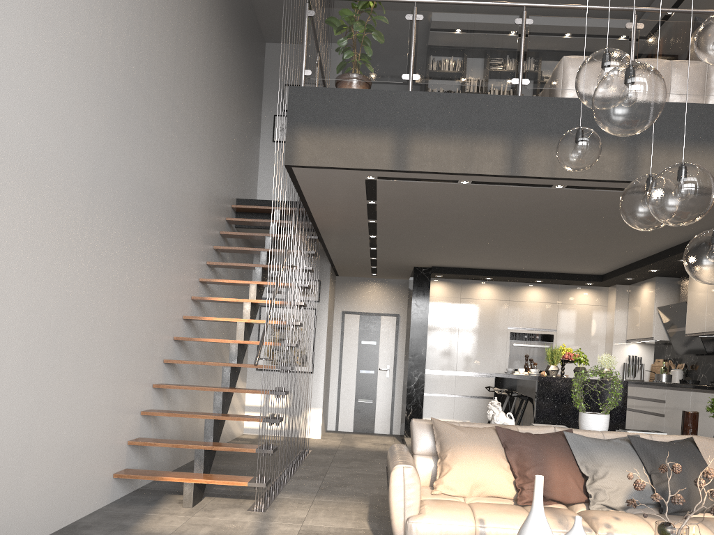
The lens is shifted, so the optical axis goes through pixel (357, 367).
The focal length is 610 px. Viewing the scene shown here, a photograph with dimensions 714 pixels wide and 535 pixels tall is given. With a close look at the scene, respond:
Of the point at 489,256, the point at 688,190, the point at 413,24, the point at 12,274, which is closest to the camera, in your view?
the point at 688,190

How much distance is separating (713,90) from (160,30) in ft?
14.5

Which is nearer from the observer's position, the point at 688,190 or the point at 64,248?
the point at 688,190

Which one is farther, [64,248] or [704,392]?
[704,392]

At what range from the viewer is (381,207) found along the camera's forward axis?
18.7 ft

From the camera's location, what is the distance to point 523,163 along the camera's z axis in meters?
4.57

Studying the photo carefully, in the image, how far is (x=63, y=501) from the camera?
3.94m

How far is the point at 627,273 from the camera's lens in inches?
313

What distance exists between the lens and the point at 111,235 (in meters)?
4.42

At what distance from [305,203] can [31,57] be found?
273 centimetres

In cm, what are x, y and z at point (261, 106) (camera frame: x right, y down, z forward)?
(-144, -392, 919)

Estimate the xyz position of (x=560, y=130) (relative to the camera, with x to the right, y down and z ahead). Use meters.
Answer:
(1.52, -1.76, 4.56)

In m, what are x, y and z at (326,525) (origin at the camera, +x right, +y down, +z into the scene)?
(-0.22, 1.14, 4.37)

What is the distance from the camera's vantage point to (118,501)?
471 centimetres

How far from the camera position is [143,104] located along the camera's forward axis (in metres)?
4.84

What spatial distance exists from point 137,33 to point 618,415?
546 cm

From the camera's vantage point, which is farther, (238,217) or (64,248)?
(238,217)

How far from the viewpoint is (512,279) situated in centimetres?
905

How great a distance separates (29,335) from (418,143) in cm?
299

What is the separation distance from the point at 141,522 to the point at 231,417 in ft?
4.01

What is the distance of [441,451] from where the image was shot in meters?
3.95

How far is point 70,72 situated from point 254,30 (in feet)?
18.1

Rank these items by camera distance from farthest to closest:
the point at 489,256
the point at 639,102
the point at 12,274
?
the point at 489,256
the point at 12,274
the point at 639,102
